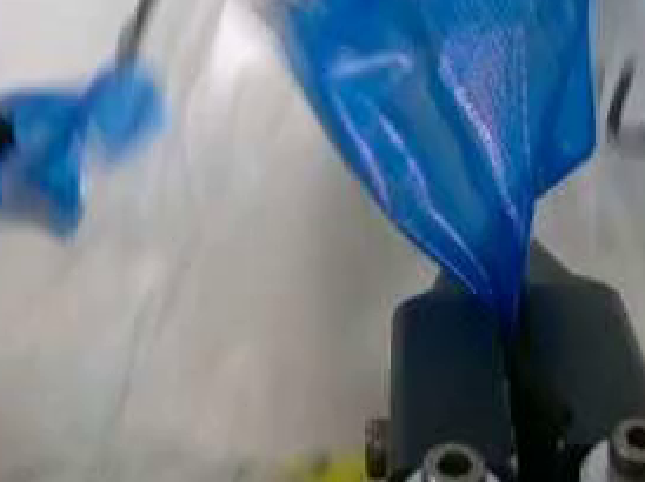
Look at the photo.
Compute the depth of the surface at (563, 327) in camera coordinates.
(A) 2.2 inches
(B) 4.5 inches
(B) 4.5 inches
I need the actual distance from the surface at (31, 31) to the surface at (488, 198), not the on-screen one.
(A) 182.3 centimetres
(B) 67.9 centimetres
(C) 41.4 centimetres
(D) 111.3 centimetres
(B) 67.9 centimetres
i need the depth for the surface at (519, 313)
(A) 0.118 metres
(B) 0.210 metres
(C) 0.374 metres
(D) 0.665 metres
(A) 0.118 metres
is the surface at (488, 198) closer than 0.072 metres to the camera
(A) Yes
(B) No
(B) No
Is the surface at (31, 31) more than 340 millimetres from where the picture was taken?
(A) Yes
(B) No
(A) Yes
